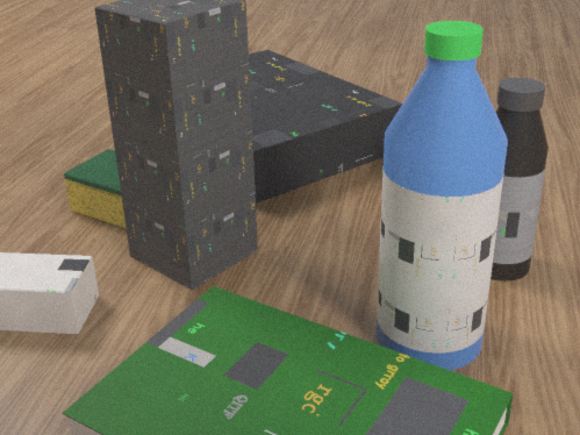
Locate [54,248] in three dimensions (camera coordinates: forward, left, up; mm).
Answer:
(615, 193, -25)

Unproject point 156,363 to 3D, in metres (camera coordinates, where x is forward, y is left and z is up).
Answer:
(0.455, 0.080, -0.087)

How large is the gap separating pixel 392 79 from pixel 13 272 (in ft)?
1.874

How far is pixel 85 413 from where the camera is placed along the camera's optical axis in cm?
42.0

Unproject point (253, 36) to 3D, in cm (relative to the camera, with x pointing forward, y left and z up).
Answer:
(112.3, 5.4, 26.9)

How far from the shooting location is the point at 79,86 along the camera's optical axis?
0.951 metres

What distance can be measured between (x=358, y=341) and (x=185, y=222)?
0.149 m

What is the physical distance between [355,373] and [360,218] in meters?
0.223

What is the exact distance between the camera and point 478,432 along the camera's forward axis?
1.326ft

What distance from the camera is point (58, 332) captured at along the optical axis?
517 millimetres

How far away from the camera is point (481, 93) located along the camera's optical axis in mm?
413

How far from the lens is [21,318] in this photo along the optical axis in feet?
1.686

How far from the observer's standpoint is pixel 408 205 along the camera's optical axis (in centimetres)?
43.0

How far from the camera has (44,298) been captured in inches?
19.81

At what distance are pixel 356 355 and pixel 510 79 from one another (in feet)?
0.715

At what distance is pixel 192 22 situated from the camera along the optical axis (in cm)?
47.6
